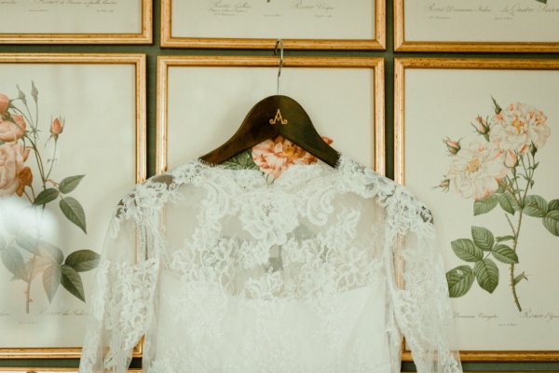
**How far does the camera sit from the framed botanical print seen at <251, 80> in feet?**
About 4.1ft from the camera.

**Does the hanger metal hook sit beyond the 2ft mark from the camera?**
Yep.

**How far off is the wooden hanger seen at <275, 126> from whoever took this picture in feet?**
About 3.8ft from the camera.

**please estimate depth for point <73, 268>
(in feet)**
The camera is 4.1ft from point <73, 268>.

